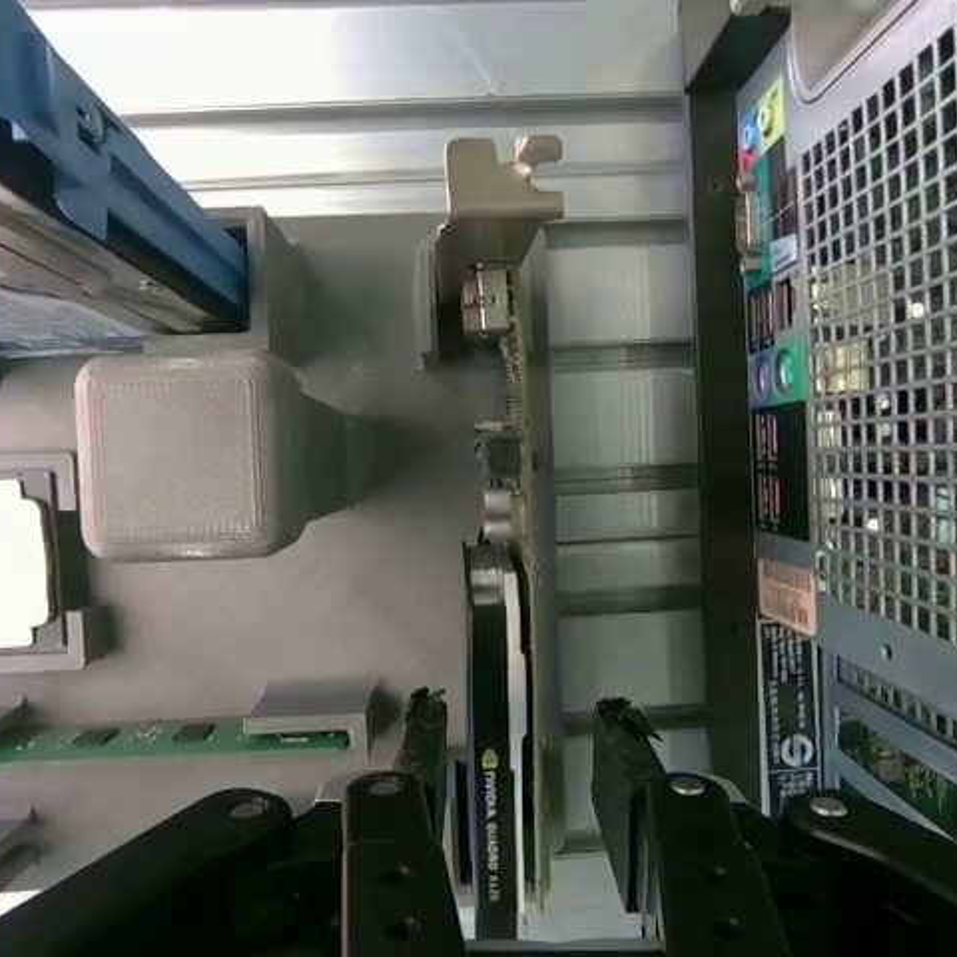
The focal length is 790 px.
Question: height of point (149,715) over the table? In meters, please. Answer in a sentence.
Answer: Its height is 0.000 metres.

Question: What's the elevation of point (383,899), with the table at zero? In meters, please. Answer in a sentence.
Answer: It's 0.175 metres up.

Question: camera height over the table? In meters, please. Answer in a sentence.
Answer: It's 0.251 metres up.

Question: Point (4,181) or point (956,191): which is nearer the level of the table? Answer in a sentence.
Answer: Point (956,191) is lower.

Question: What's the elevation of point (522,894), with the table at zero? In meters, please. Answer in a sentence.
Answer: Its height is 0.077 metres.

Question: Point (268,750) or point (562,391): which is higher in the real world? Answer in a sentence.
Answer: It's point (268,750).

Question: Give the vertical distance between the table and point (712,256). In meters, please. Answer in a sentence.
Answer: It's 0.019 metres up.

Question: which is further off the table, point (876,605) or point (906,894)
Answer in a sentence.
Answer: It's point (906,894).

